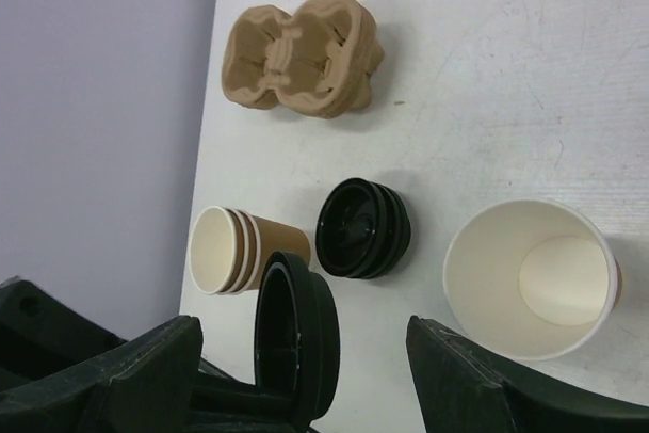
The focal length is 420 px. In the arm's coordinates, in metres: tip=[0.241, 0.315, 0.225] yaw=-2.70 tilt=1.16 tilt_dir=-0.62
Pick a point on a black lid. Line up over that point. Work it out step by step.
Black lid: at (297, 351)
Spot straight below the gripper: (530, 294)
Error right in the picture ≈ -0.016 m
Error up in the picture ≈ -0.019 m
Picture right, in the arm's axes = (cos(yaw), sin(yaw)) = (cos(-2.70), sin(-2.70)) = (-0.904, -0.427)
Picture up, in the arm's axes = (-sin(yaw), cos(yaw)) = (0.427, -0.904)
Move = error right · picture right + error up · picture up = -0.016 · (-0.904, -0.427) + (-0.019) · (0.427, -0.904) = (0.006, 0.024) m
Target = tip + move = (0.241, 0.315) + (0.006, 0.024) = (0.247, 0.339) m
Distance to move = √(0.006² + 0.024²) = 0.025 m
Lined up to begin with (within 0.02 m)? 0.025 ≥ 0.02, so no
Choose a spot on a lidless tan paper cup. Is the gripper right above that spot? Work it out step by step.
Lidless tan paper cup: at (532, 272)
Spot straight below the gripper: (530, 294)
Error right in the picture ≈ 0.001 m
Error up in the picture ≈ 0.016 m
Picture right, in the arm's axes = (cos(yaw), sin(yaw)) = (cos(-2.70), sin(-2.70)) = (-0.904, -0.427)
Picture up, in the arm's axes = (-sin(yaw), cos(yaw)) = (0.427, -0.904)
Move = error right · picture right + error up · picture up = 0.001 · (-0.904, -0.427) + 0.016 · (0.427, -0.904) = (0.006, -0.015) m
Target = tip + move = (0.241, 0.315) + (0.006, -0.015) = (0.247, 0.300) m
Distance to move = √(0.006² + (-0.015)²) = 0.016 m
Lined up (within 0.02 m)? 0.016 < 0.02, so yes
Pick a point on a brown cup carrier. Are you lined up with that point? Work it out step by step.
Brown cup carrier: at (309, 61)
Spot straight below the gripper: (530, 294)
Error right in the picture ≈ -0.198 m
Error up in the picture ≈ 0.237 m
Picture right, in the arm's axes = (cos(yaw), sin(yaw)) = (cos(-2.70), sin(-2.70)) = (-0.904, -0.427)
Picture up, in the arm's axes = (-sin(yaw), cos(yaw)) = (0.427, -0.904)
Move = error right · picture right + error up · picture up = -0.198 · (-0.904, -0.427) + 0.237 · (0.427, -0.904) = (0.280, -0.130) m
Target = tip + move = (0.241, 0.315) + (0.280, -0.130) = (0.521, 0.185) m
Distance to move = √(0.280² + (-0.130)²) = 0.309 m
Lined up (within 0.02 m)? 0.309 ≥ 0.02, so no
